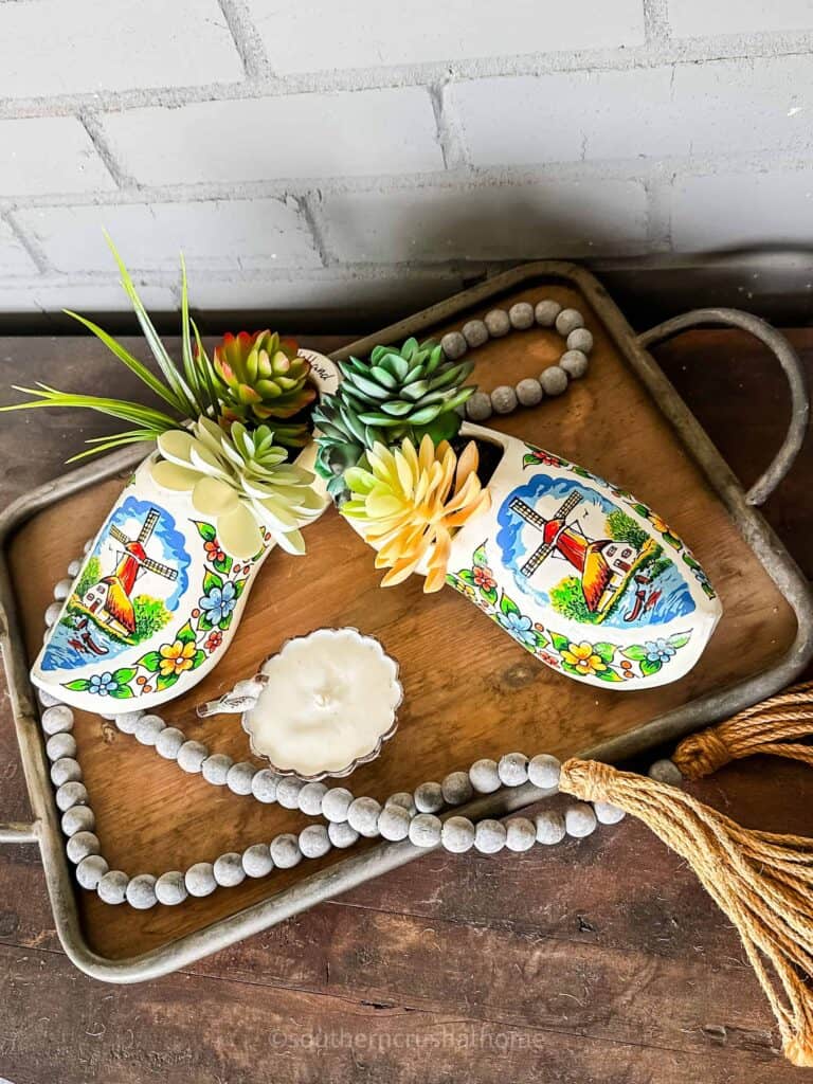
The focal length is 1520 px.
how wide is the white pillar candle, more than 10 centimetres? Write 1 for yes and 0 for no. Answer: 0
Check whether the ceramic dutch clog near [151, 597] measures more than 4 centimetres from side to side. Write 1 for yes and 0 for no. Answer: 1
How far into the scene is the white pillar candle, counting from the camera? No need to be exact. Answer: 77 centimetres or so.
